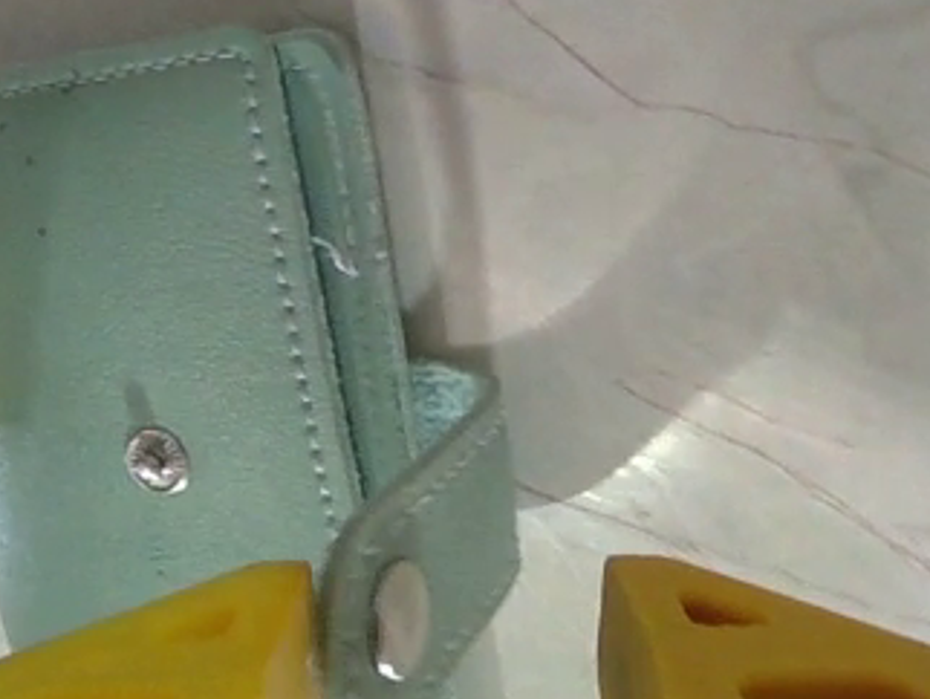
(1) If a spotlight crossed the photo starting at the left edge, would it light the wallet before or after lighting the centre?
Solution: before
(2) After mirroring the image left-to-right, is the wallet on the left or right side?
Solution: right
